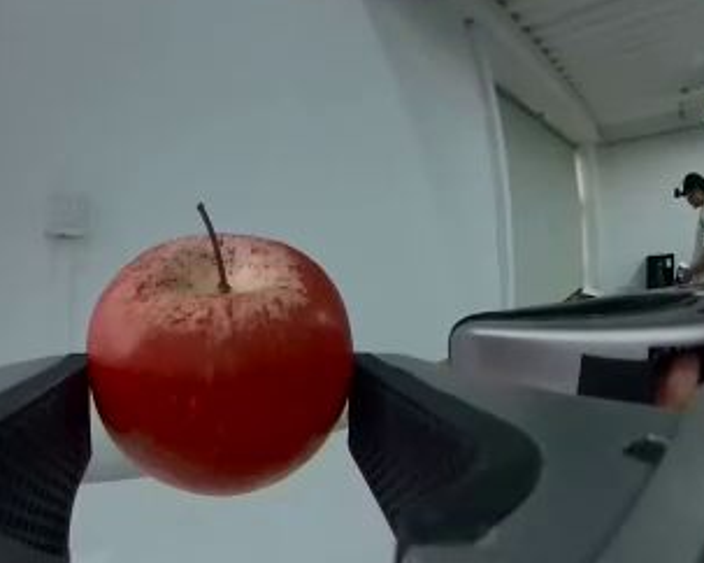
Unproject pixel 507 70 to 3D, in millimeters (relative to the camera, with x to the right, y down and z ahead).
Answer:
(1227, -1407, 2328)

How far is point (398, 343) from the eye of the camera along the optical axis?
4.069 ft

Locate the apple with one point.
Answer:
(219, 368)

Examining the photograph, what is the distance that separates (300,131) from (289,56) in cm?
21.9

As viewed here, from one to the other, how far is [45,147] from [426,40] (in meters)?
1.538

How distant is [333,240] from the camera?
0.987 meters

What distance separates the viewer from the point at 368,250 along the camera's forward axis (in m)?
1.097

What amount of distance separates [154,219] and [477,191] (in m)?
1.479

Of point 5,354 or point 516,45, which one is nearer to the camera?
point 5,354

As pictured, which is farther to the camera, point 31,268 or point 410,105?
point 410,105

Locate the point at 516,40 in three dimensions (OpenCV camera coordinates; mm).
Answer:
(1220, -1474, 2059)

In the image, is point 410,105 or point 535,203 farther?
point 535,203

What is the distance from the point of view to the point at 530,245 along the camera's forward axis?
2.849 m

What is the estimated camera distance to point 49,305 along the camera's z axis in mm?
490

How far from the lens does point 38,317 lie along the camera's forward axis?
1.567 ft

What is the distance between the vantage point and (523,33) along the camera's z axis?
2.202 m

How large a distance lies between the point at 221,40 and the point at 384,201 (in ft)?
2.279

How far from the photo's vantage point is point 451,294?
1.503 meters
